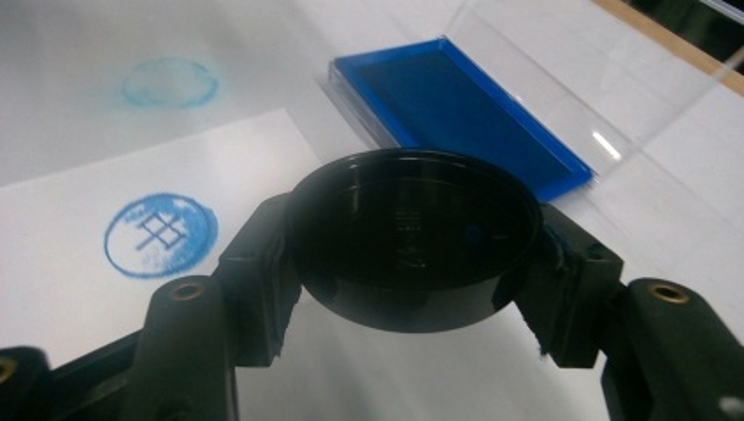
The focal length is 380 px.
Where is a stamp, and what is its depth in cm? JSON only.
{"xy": [162, 232], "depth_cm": 15.6}
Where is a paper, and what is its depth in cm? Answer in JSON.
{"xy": [116, 225], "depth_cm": 15.4}
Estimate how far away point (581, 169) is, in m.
0.194
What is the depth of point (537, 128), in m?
0.208
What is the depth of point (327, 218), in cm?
10.2
